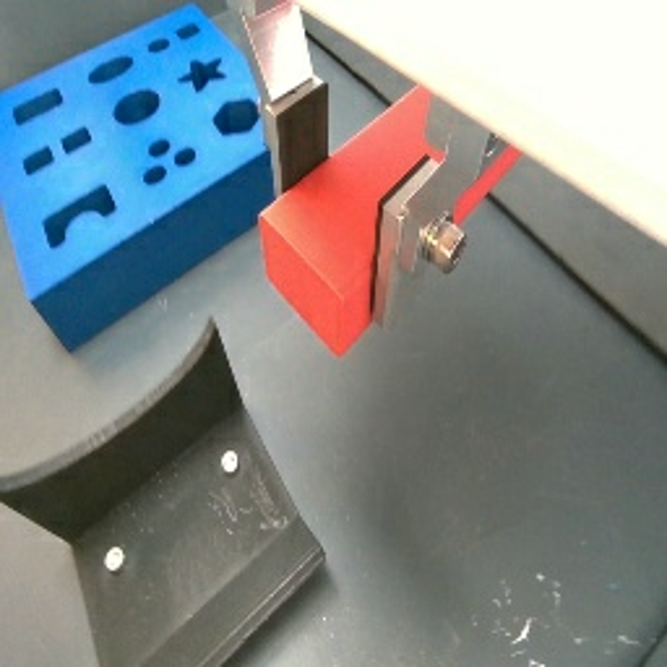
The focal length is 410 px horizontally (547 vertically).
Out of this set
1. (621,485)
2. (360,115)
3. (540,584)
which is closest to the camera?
(540,584)

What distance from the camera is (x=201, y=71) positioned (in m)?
0.399

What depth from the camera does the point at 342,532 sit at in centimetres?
24.3

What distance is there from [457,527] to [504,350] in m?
0.105

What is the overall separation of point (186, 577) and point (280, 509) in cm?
5.9

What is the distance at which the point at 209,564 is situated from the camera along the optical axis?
23.2 centimetres

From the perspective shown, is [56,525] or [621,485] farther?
[621,485]

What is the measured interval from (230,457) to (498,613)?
167mm

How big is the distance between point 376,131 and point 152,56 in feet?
1.153

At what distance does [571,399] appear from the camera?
0.891ft

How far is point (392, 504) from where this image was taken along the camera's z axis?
0.249 metres

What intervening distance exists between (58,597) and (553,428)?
314 mm

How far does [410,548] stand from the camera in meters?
0.237

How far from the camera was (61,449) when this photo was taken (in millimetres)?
277

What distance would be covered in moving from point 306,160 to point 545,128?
0.309 feet

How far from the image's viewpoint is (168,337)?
0.313 m

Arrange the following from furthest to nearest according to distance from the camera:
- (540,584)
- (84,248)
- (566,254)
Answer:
(566,254)
(84,248)
(540,584)

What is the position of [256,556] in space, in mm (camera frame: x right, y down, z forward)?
(-40, 96, 232)

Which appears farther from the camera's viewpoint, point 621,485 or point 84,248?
point 84,248

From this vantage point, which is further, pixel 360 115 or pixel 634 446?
pixel 360 115

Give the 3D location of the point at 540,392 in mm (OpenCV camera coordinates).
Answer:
(146, 30, 275)

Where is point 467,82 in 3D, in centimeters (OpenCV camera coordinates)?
(2.2, -3.0, 6.4)

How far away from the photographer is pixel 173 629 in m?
0.219
